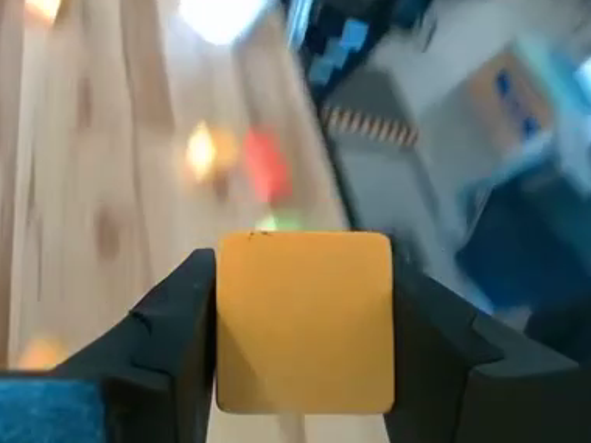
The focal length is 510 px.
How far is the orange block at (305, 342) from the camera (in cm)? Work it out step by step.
Actual span ~ 3.0 cm
Edges: (305, 233), (305, 412)
Span in pixels = 412 - 233 = 179 px
Depth = focal length * actual span / span in pixels = 510 * 3.0 / 179 = 8.5 cm
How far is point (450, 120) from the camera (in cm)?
291.4
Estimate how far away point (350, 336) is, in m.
0.085
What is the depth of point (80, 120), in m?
0.412
